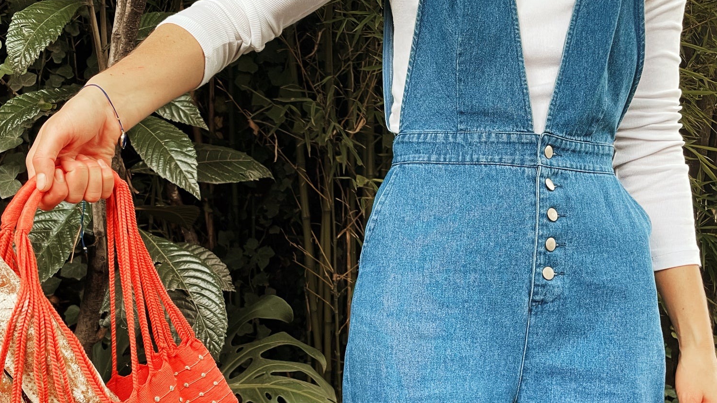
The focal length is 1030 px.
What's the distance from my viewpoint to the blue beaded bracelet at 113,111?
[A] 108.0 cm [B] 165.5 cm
A

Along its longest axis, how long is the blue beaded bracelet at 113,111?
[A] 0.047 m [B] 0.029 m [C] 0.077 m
C

